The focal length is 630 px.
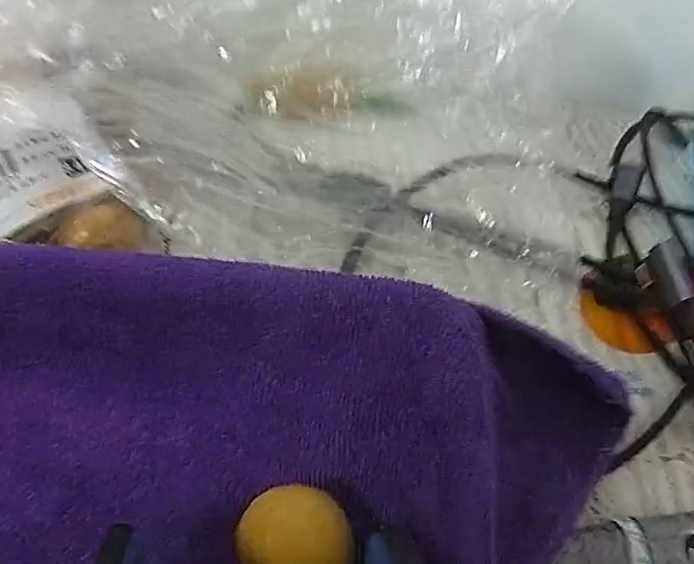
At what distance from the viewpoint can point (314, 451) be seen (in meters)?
0.15

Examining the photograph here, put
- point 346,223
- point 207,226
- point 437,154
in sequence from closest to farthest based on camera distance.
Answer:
point 207,226 → point 346,223 → point 437,154

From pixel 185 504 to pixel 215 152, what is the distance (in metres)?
0.10

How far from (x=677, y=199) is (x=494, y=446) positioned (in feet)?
0.64

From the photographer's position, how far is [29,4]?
7.17 inches

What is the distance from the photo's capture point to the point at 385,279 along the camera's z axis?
0.492ft

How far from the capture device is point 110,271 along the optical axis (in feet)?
0.48

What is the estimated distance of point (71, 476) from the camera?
0.14 metres

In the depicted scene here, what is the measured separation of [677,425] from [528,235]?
0.08m

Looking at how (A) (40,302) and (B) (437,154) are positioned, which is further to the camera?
(B) (437,154)

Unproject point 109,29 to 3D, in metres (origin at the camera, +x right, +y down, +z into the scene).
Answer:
(-0.075, -0.087, 0.189)

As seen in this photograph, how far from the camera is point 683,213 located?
25.1 centimetres

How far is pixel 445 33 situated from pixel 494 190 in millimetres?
58

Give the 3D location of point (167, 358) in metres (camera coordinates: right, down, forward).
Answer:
(-0.044, 0.018, 0.150)

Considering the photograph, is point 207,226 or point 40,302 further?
point 207,226

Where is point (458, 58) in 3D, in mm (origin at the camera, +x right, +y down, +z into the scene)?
(41, -80, 214)

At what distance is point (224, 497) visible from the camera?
140 millimetres

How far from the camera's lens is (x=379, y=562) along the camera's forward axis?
0.328 feet

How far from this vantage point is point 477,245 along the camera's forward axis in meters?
0.21

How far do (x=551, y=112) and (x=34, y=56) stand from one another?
18.3 centimetres

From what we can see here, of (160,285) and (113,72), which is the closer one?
(160,285)

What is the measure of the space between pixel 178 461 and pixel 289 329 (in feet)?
0.14

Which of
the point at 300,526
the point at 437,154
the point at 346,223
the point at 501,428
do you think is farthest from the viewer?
the point at 437,154
